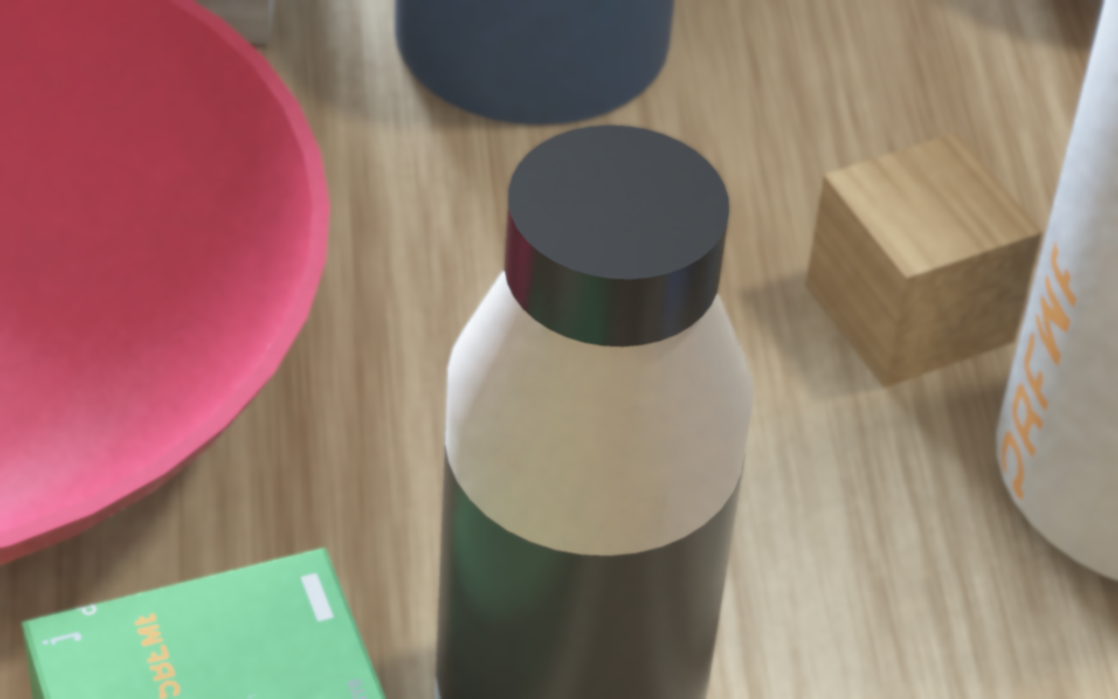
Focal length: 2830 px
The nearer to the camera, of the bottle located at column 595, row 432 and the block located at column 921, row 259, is the bottle.
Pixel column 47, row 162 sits 541 mm from the camera.
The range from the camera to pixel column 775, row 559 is 494 mm.
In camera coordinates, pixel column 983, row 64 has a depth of 589 mm.
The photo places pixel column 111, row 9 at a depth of 538 mm.
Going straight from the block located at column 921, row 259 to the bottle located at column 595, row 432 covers 136 mm.
